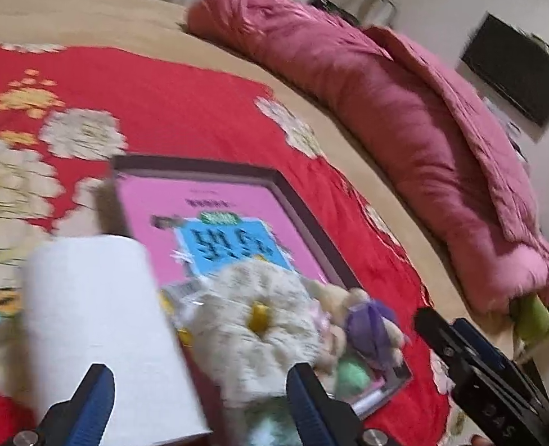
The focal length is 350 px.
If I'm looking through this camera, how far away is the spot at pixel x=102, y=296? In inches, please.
About 6.2 inches from the camera.
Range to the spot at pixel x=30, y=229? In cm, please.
24.1 centimeters from the camera.
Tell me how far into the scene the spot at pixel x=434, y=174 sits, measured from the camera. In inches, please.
It's about 26.8 inches away.
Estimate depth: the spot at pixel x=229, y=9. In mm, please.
Depth: 943 millimeters.
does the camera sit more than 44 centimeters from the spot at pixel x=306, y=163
yes
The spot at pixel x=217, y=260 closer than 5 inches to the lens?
no
